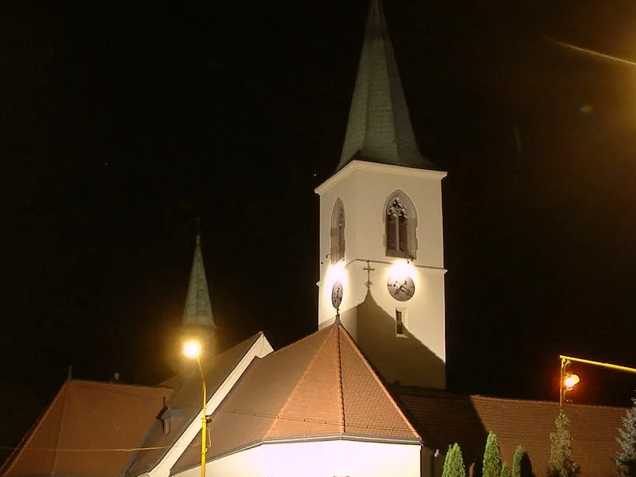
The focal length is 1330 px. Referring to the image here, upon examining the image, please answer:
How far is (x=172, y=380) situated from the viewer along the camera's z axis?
59.9m

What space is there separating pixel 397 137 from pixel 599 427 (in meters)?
14.7

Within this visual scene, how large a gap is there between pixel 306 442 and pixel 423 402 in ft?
35.5

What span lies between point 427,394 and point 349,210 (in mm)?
9385

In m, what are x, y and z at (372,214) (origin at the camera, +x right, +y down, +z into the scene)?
(2.23, -1.01, 55.55)

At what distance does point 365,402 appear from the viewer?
133 feet

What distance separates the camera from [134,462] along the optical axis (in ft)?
171

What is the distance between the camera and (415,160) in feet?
188

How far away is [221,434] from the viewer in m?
45.1

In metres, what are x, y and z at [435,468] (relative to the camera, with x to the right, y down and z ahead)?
(3.54, 7.02, 41.74)

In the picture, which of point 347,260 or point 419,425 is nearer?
point 419,425

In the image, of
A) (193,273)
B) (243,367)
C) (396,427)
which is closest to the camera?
(396,427)

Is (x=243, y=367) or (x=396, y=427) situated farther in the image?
(x=243, y=367)

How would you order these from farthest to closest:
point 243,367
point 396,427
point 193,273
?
point 193,273 → point 243,367 → point 396,427

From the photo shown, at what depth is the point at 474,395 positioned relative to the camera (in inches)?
2028

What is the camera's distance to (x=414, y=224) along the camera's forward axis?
56316 mm

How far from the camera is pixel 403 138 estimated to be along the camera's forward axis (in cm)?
5824

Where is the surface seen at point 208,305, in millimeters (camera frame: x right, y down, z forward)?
(-5701, 3484, 69082)

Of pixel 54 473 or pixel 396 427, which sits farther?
pixel 54 473

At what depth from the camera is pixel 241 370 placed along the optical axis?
4970 centimetres

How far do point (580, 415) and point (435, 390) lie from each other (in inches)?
232

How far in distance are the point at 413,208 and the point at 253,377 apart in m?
12.5

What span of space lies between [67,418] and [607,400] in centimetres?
2822
